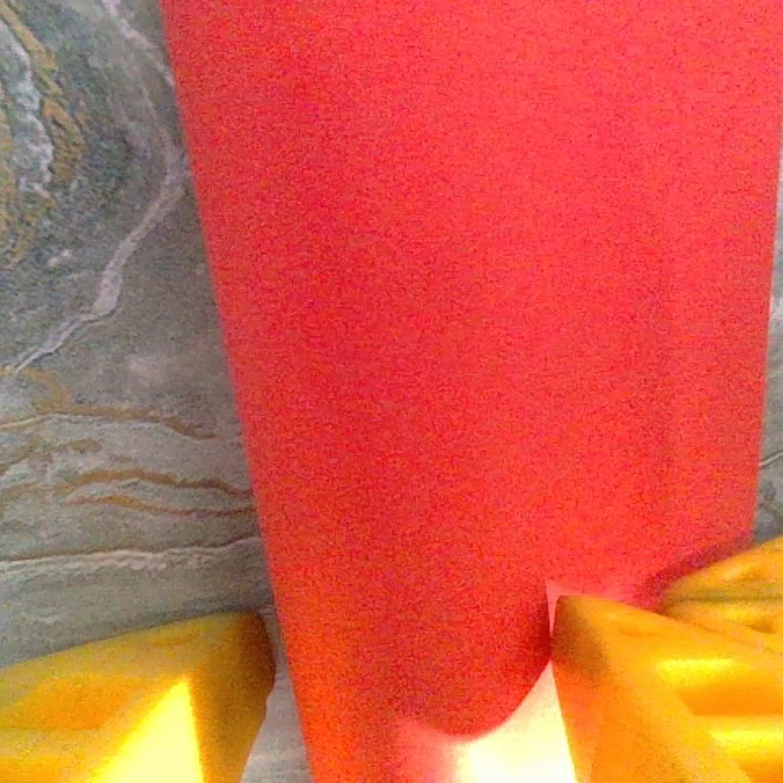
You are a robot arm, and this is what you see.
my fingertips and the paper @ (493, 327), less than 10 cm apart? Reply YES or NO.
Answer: YES.
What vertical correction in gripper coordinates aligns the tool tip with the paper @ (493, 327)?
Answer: 4.4 cm up.
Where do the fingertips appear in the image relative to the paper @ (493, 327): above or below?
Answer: Below.
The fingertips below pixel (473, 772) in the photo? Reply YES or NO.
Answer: NO.
